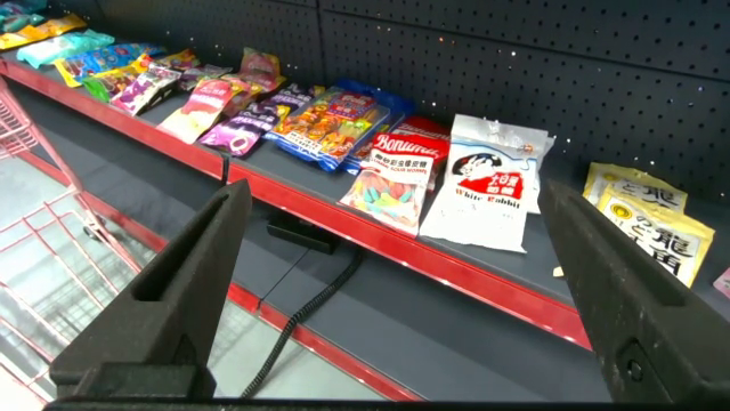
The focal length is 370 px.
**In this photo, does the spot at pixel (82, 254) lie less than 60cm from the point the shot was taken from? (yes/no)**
No.

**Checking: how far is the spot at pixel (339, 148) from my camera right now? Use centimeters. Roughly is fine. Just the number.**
60

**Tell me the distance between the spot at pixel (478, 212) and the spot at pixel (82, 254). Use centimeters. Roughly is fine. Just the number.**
120

